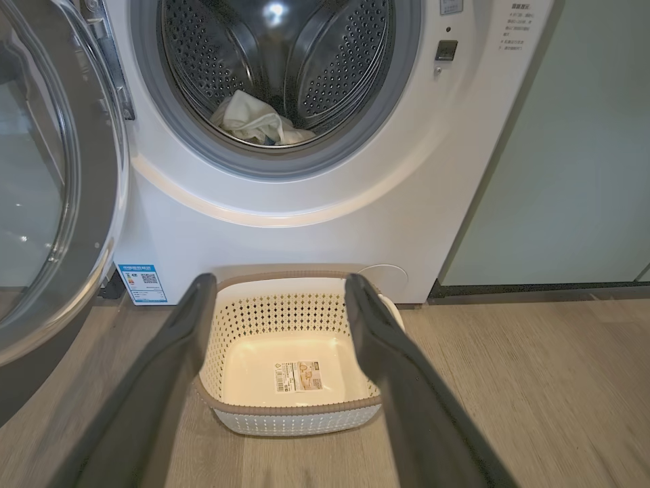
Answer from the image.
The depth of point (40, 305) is 9.7 inches.
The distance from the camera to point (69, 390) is 21.2 inches.
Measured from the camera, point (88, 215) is 11.8 inches away.
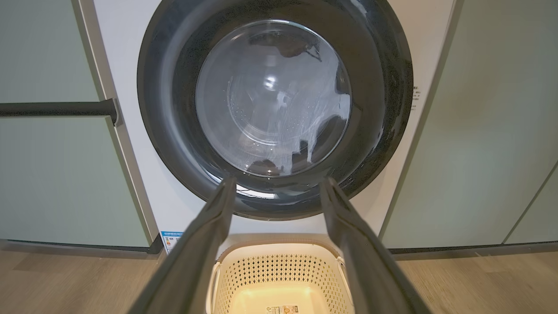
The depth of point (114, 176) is 19.3 inches.
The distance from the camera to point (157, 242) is 25.6 inches.
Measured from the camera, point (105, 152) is 18.0 inches away.
